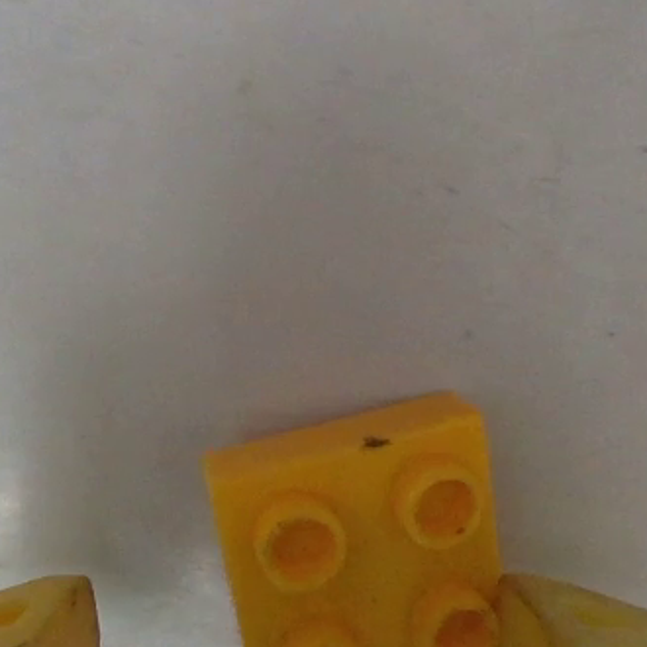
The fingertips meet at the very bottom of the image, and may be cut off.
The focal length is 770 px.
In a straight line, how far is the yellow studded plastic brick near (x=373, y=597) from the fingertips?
0.010 metres
